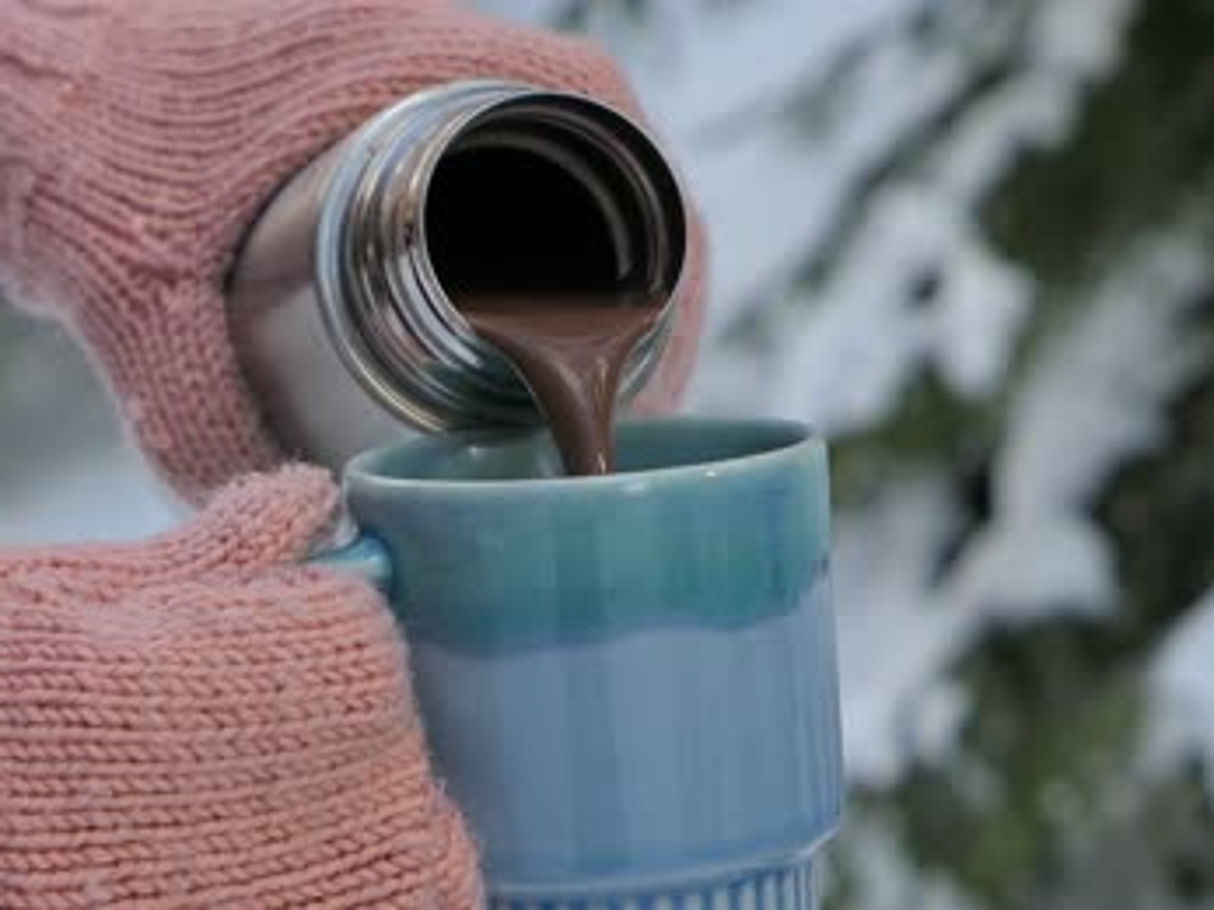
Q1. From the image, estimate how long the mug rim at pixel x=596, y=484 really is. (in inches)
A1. around 3 in

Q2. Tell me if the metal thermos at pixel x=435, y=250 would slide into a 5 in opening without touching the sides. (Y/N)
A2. Y

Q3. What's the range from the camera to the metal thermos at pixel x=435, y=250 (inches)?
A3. The metal thermos at pixel x=435, y=250 sits about 23 in away.

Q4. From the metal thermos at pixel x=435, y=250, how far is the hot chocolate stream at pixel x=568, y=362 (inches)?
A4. Best guess: 3 in.

